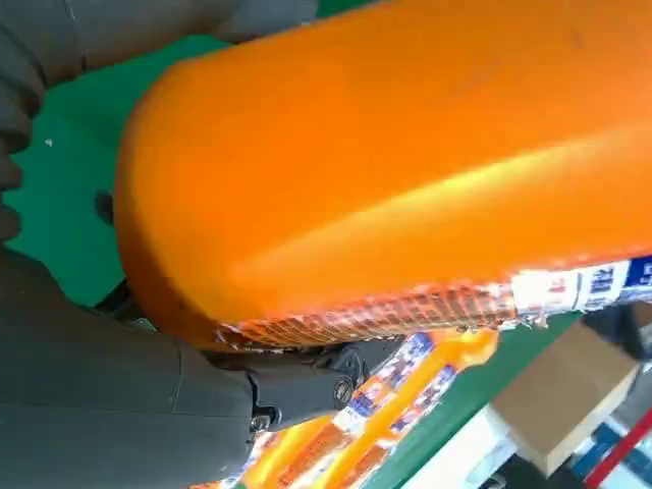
Question: Please report how much more distance separates the camera from point (607, 386) than from point (105, 151).
a. 28.9 centimetres
b. 53.9 centimetres
Answer: b

Question: Distance of point (589, 401) from the lens?
a. 243.8 centimetres
b. 72.8 centimetres
c. 133.2 centimetres
d. 446.3 centimetres
Answer: b

Question: how far is point (589, 401) from point (290, 464) in real life
a. 59.9 centimetres
b. 113.9 centimetres
Answer: a

Question: I'm trying to figure out if point (77, 157) or point (340, 426) is closer to the camera. Which?
a. point (340, 426)
b. point (77, 157)
Answer: b

Question: Tell me the distance between point (523, 416) and point (77, 157).
a. 50.2 centimetres
b. 79.7 centimetres
Answer: b

Question: is the camera less than 200 centimetres away from point (523, 416)
a. No
b. Yes
Answer: b

Question: Q: distance between point (105, 151) and point (340, 426)?
a. 18.3 centimetres
b. 42.2 centimetres
c. 64.2 centimetres
d. 27.8 centimetres
Answer: d

Question: So how far away from us is point (290, 464) in this picture?
a. 70.4 centimetres
b. 18.1 centimetres
c. 35.8 centimetres
d. 9.2 centimetres
Answer: c

